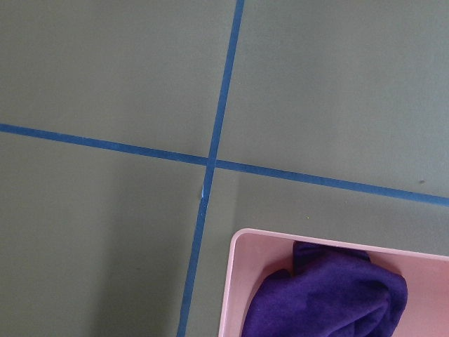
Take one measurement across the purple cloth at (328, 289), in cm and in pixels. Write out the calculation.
Actual span ≈ 17.0 cm
Opposite edges: (258, 289), (406, 289)
Apparent span = 406 - 258 = 148 px
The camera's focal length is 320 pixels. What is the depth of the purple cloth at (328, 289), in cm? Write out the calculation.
Depth = focal length × actual span / apparent span = 320 × 17.0 / 148 = 36.8 cm
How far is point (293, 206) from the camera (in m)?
0.403
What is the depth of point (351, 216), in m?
0.402
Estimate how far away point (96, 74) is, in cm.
42.0
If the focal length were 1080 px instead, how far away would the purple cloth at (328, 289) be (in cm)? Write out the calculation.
Depth = focal length × actual span / apparent span = 1080 × 17.0 / 148 = 124.1 cm
